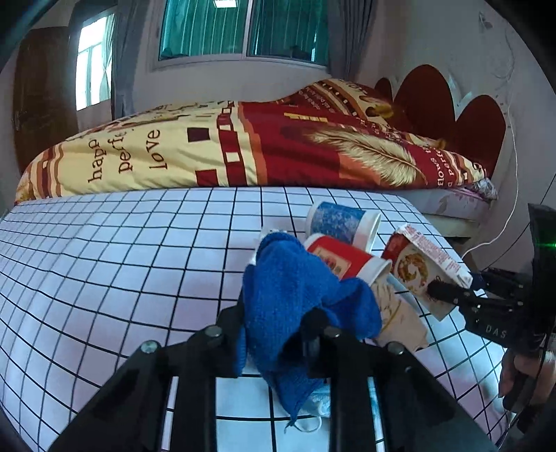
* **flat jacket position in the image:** Can't see any flat jacket
* **closest between the crumpled blue terry cloth at (295,302) and the point at (205,81):** crumpled blue terry cloth at (295,302)
* **viewer distance to the black grid at (104,261) (cm):** 22
